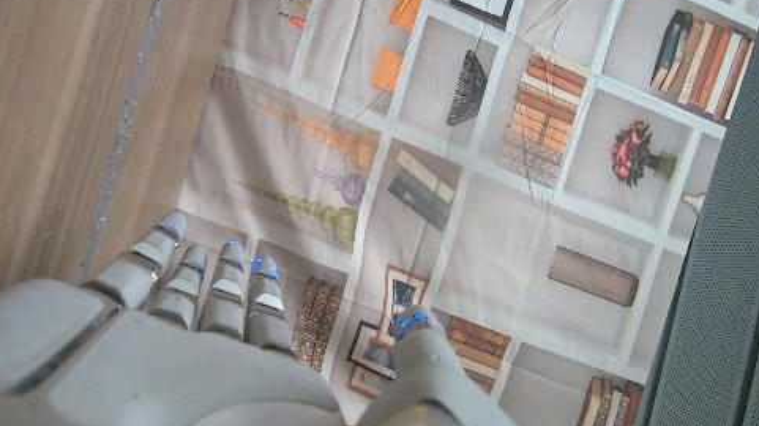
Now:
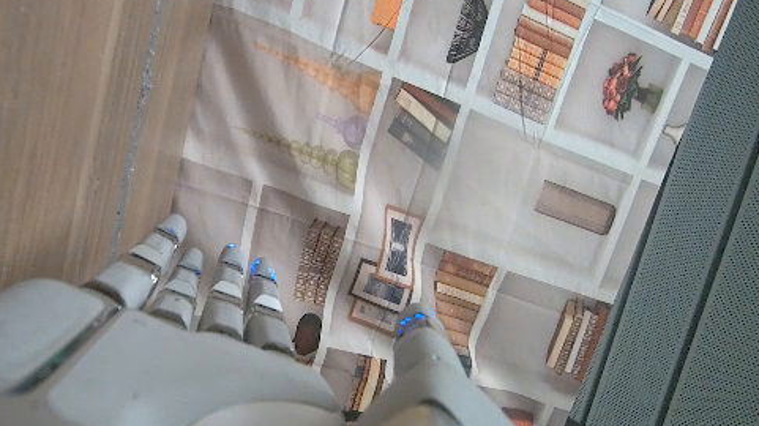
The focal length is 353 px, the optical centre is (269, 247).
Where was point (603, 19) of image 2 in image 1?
[606, 88]
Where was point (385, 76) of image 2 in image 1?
[385, 136]
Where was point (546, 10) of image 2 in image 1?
[546, 78]
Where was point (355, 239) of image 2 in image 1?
[354, 299]
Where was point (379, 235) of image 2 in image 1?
[380, 297]
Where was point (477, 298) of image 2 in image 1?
[490, 371]
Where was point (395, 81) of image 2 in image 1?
[394, 141]
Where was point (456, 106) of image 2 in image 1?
[459, 167]
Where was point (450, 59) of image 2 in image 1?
[450, 121]
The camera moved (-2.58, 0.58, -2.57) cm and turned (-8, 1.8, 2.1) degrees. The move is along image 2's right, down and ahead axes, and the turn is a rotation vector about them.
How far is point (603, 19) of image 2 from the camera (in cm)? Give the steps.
Same point in image 1: (606, 88)
Lens distortion: small, but non-square pixels can throw off triangulation
Depth by eye ~ 56.3 cm
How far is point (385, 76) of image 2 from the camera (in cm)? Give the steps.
Same point in image 1: (385, 136)
Lens distortion: small, but non-square pixels can throw off triangulation
Depth by eye ~ 54.3 cm
